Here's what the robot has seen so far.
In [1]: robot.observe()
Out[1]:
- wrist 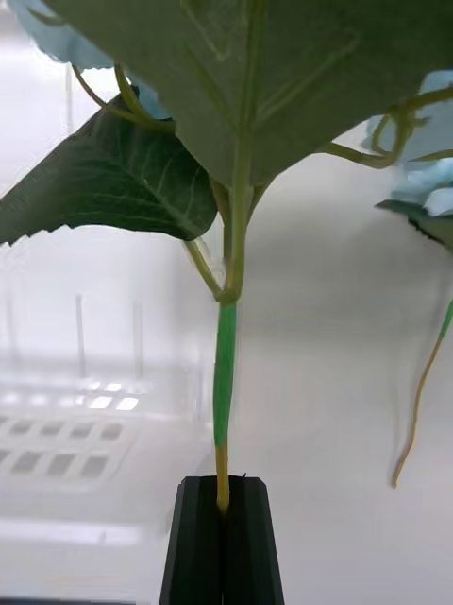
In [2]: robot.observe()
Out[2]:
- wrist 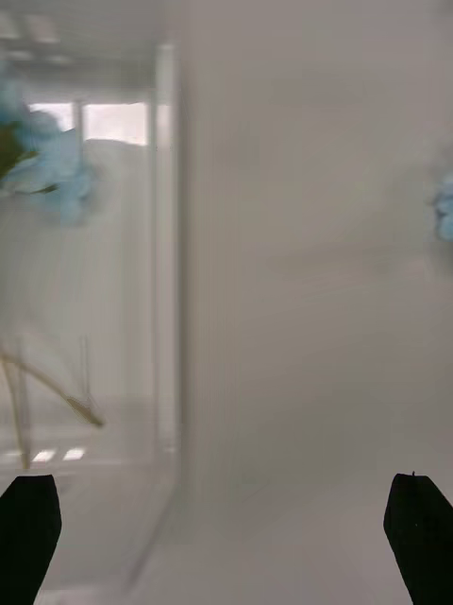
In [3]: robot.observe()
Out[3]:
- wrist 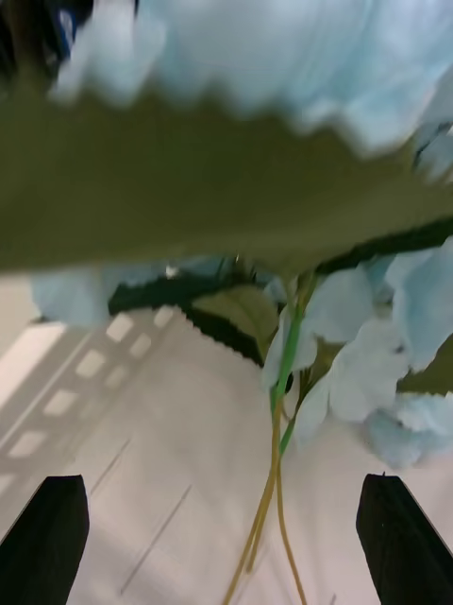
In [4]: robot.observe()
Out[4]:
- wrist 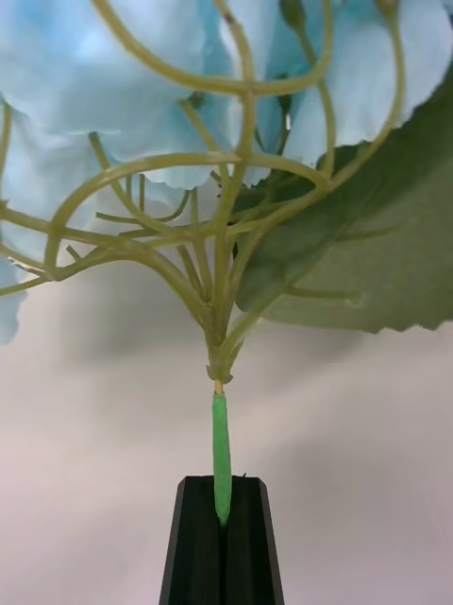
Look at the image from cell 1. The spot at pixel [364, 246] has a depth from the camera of 29 centimeters.
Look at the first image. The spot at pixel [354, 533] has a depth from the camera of 35 centimeters.
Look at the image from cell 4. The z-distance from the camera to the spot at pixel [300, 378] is 17 centimeters.
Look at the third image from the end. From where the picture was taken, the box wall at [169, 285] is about 30 centimeters away.
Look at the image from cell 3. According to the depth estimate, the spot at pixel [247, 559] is 23 centimeters from the camera.
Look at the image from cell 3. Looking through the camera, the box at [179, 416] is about 26 centimeters away.
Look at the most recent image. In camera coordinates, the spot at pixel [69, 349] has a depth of 17 centimeters.
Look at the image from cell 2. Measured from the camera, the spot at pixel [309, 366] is 33 centimeters away.
